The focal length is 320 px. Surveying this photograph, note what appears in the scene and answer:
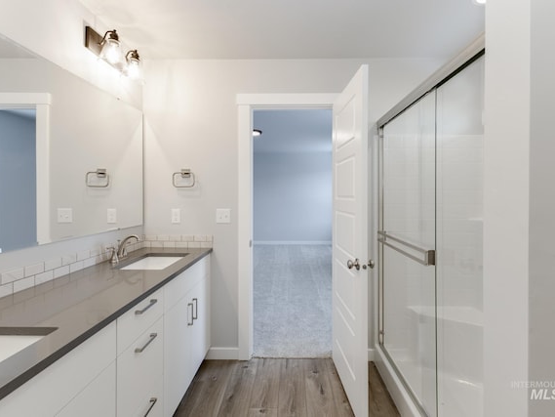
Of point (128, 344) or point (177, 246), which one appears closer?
point (128, 344)

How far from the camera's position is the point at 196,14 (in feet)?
6.43

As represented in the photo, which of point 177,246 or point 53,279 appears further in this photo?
point 177,246

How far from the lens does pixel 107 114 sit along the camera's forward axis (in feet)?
6.89

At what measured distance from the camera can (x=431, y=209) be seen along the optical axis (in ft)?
6.16

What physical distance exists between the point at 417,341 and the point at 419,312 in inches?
6.9

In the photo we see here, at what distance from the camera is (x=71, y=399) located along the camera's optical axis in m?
0.95

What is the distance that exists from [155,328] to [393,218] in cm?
173

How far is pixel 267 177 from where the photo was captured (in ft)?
28.6

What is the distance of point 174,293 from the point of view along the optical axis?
1.81 metres

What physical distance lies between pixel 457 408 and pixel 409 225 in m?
1.02

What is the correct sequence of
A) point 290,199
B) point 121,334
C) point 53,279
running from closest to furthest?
point 121,334, point 53,279, point 290,199

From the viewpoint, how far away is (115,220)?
220 centimetres

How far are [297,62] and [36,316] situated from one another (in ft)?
7.74

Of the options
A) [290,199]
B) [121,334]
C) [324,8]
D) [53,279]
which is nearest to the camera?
[121,334]

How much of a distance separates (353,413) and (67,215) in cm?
200

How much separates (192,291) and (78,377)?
1.19m

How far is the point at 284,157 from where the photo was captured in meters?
8.69

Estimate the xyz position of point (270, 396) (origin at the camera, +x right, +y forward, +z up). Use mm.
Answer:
(-46, 2148, -1240)

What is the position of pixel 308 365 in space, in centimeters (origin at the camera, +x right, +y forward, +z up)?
(24, 253, -122)

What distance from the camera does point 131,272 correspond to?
178 centimetres

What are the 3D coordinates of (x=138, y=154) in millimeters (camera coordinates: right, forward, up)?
(-1089, 2527, 422)

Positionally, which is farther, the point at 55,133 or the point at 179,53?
the point at 179,53
